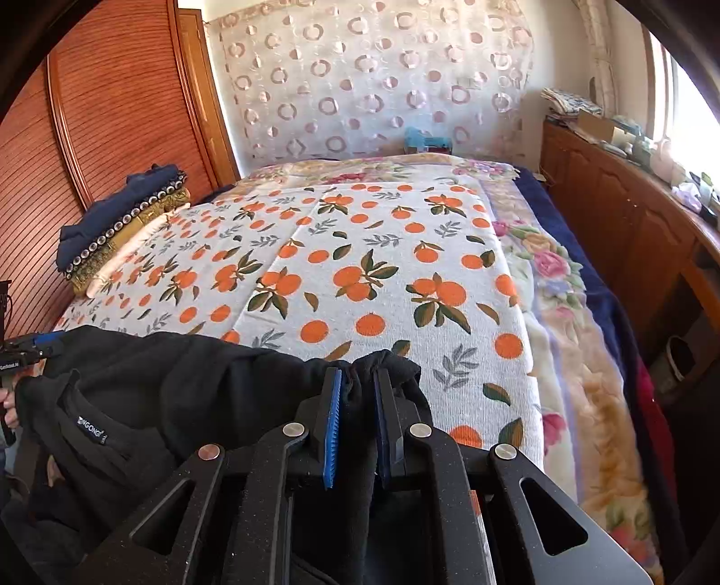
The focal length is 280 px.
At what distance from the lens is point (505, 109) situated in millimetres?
1396

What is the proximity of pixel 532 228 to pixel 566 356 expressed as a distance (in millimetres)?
467

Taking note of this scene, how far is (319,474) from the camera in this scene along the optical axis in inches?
2.51

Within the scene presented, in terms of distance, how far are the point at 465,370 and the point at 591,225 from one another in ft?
5.223

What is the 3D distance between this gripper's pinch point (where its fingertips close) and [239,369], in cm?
9.0

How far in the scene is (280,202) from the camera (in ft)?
1.218

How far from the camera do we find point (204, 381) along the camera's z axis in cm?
17.1

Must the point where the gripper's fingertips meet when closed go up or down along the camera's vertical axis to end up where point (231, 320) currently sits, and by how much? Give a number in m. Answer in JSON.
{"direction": "up", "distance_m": 0.029}

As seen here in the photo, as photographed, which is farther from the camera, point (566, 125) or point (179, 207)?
point (566, 125)

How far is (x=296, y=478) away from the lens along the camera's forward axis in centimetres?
6.3

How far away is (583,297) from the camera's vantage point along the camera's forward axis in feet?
1.647

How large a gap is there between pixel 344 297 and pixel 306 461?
0.169 metres

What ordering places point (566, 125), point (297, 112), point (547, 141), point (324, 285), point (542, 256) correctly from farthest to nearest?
point (297, 112) > point (547, 141) > point (566, 125) > point (542, 256) > point (324, 285)

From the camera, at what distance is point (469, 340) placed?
0.599ft

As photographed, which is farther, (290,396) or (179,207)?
(179,207)

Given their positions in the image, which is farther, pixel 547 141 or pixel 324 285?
pixel 547 141

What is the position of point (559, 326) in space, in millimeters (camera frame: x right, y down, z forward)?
(407, 28, 464)

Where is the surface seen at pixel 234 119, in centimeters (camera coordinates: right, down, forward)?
(-102.1, -160.1, 179.6)

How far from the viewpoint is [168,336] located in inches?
8.18

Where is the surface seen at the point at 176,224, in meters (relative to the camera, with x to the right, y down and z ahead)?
(-0.321, -0.157, 0.414)

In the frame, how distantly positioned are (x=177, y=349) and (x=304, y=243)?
16.6cm

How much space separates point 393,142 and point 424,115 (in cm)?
31.8

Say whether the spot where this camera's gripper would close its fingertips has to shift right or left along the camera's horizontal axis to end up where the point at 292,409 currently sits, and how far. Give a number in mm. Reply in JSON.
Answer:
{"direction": "left", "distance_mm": 37}

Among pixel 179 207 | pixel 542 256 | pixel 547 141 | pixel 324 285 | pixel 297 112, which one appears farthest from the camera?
pixel 297 112

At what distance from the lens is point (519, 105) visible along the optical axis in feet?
4.399

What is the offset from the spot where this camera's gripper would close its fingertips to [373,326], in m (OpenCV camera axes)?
(0.011, -0.026, 0.076)

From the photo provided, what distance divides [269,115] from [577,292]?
2291mm
